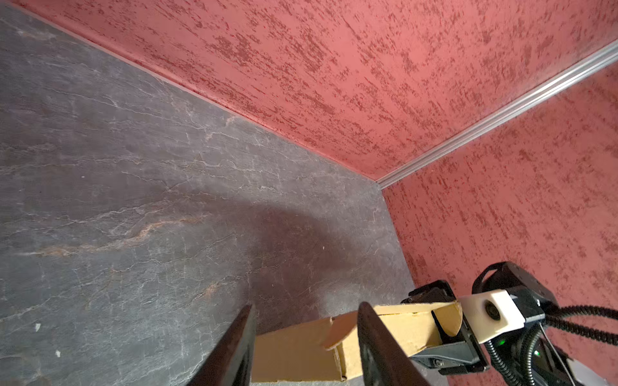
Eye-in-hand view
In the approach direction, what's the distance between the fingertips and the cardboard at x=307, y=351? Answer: 5.3 cm
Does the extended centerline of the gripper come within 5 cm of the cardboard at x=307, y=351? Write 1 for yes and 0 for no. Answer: 0
